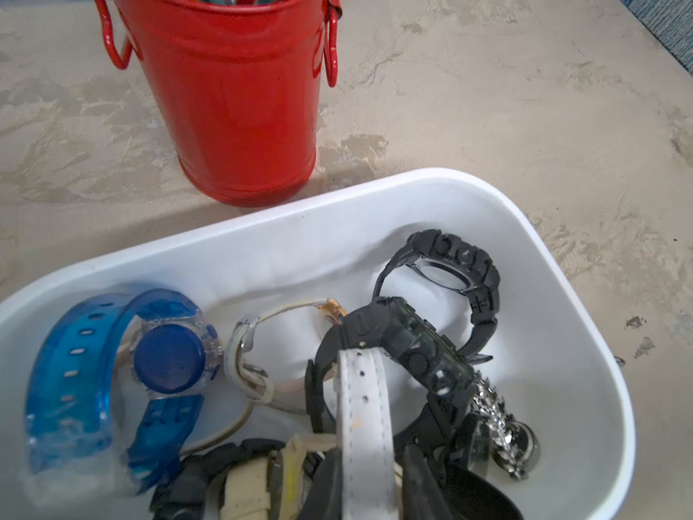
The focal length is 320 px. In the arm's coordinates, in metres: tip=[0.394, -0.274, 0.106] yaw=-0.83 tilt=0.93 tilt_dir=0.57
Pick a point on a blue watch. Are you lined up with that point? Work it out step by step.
Blue watch: at (170, 353)
Spot straight below the gripper: (375, 460)
Offset right in the picture: about -0.080 m
Offset up in the picture: about 0.038 m
Picture right, in the arm's axes = (cos(yaw), sin(yaw)) = (cos(-0.83), sin(-0.83)) = (0.675, -0.738)
Picture up, in the arm's axes = (-sin(yaw), cos(yaw)) = (0.738, 0.675)
Move = offset right * picture right + offset up * picture up = -0.080 * (0.675, -0.738) + 0.038 * (0.738, 0.675) = (-0.026, 0.085) m
Goal = tip + move = (0.394, -0.274) + (-0.026, 0.085) = (0.368, -0.189) m
Length of the move = sqrt((-0.026)^2 + 0.085^2) = 0.089 m
Lined up (within 0.02 m)? 0.089 >= 0.02, so no
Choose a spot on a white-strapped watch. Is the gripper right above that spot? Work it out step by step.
White-strapped watch: at (363, 423)
Spot straight below the gripper: (375, 460)
Offset right in the picture: about -0.007 m
Offset up in the picture: about 0.009 m
Picture right, in the arm's axes = (cos(yaw), sin(yaw)) = (cos(-0.83), sin(-0.83)) = (0.675, -0.738)
Picture up, in the arm's axes = (-sin(yaw), cos(yaw)) = (0.738, 0.675)
Move = offset right * picture right + offset up * picture up = -0.007 * (0.675, -0.738) + 0.009 * (0.738, 0.675) = (0.002, 0.011) m
Goal = tip + move = (0.394, -0.274) + (0.002, 0.011) = (0.396, -0.263) m
Length of the move = sqrt(0.002^2 + 0.011^2) = 0.011 m
Lined up (within 0.02 m)? 0.011 < 0.02, so yes
